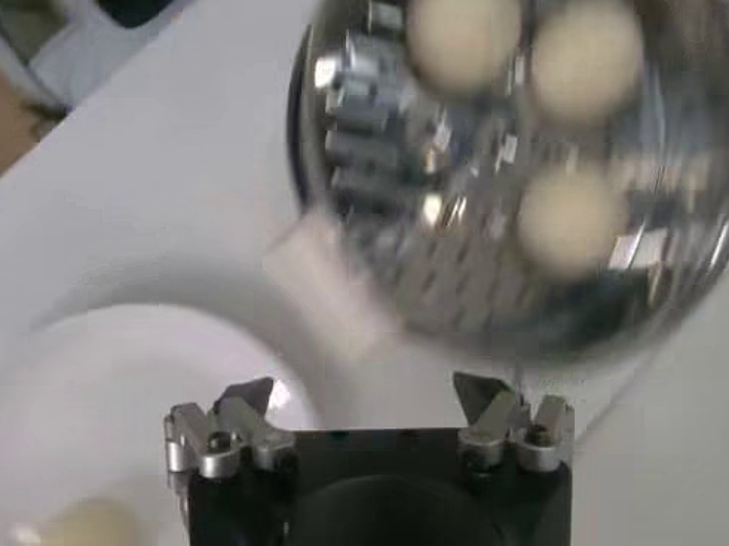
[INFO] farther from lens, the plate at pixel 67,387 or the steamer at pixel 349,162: plate
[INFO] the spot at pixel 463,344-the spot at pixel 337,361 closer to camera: spot at pixel 463,344
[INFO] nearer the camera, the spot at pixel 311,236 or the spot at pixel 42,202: spot at pixel 311,236
